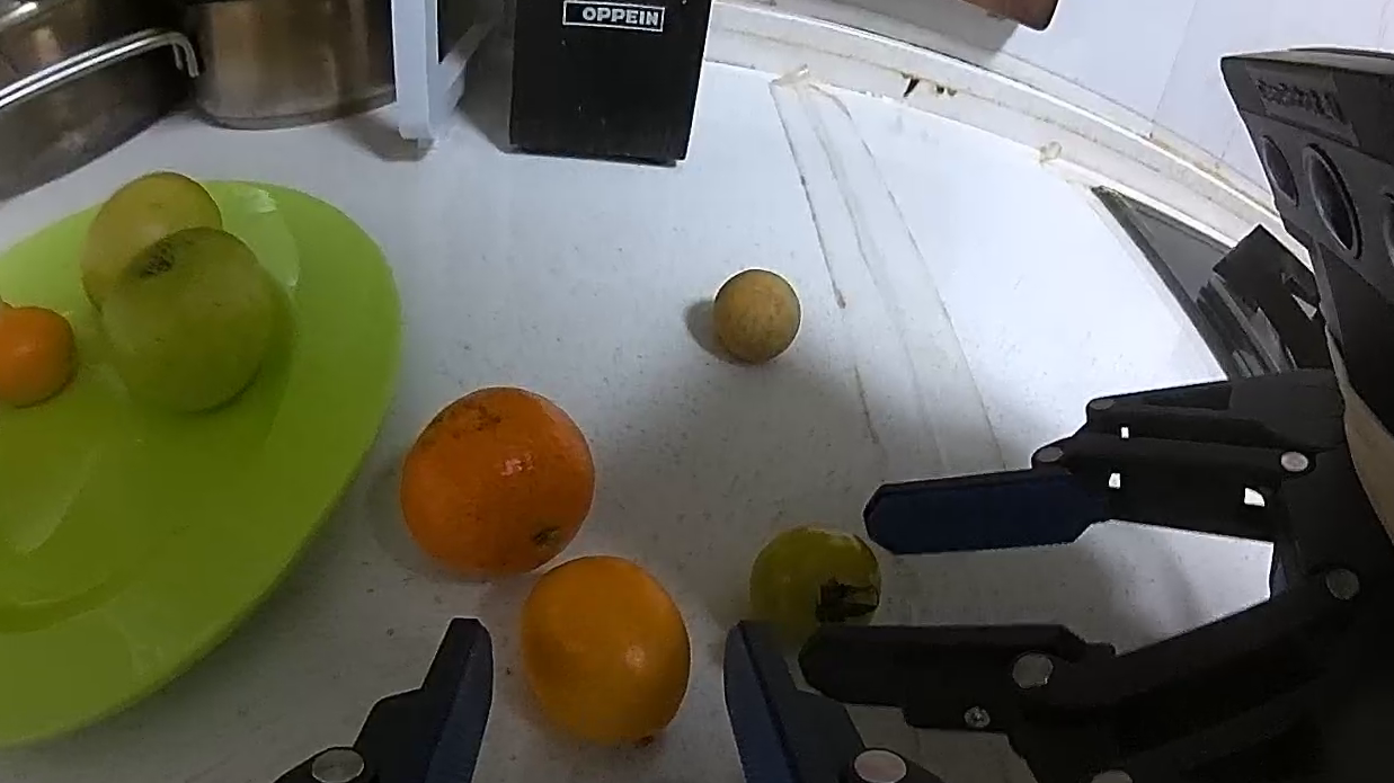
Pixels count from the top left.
camera to the small greenish fruit at x=193, y=308 distance pls
1: 146 mm
2: 584 mm
3: 368 mm
4: 232 mm
Answer: 1
Let's figure out how wide the round orange citrus fruit at x=605, y=643 is.
1: 16 mm
2: 31 mm
3: 8 mm
Answer: 2
Identify the one closer to the camera: the round lime-green plastic plate or the round orange citrus fruit at x=605, y=643.
1: the round lime-green plastic plate
2: the round orange citrus fruit
Answer: 2
Next, the distance between the small greenish fruit at x=193, y=308 and the round orange citrus fruit at x=605, y=643.
1: 1193 mm
2: 126 mm
3: 564 mm
4: 266 mm
Answer: 2
